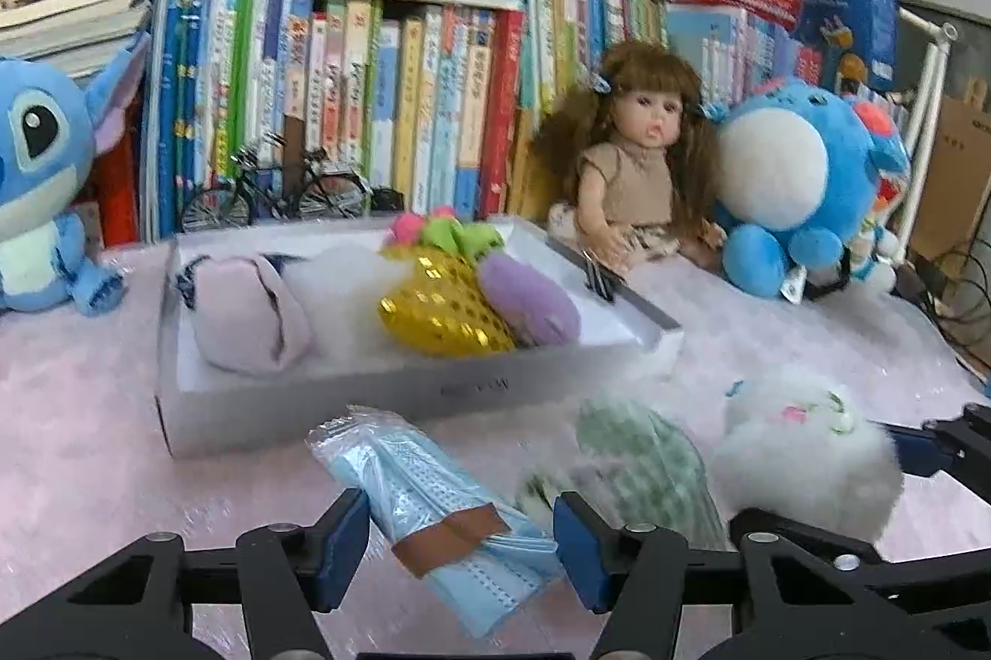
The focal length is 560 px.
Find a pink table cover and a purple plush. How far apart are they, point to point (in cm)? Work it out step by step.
Pink table cover: pixel (18, 435), depth ≈ 22.0 cm
Purple plush: pixel (533, 304), depth ≈ 30.7 cm
Offset across the image ≈ 27.8 cm
Depth offset = 30.7 - 22.0 = 8.7 cm
Distance = √(offset across the image² + depth offset²) = √(27.8² + 8.7²) = 29.1 cm
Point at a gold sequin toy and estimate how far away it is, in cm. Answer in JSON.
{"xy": [441, 315], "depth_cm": 29.2}
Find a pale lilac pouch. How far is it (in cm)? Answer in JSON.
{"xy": [247, 323], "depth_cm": 27.5}
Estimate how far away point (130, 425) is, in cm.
24.5
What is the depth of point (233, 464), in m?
0.236
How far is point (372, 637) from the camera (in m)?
0.177
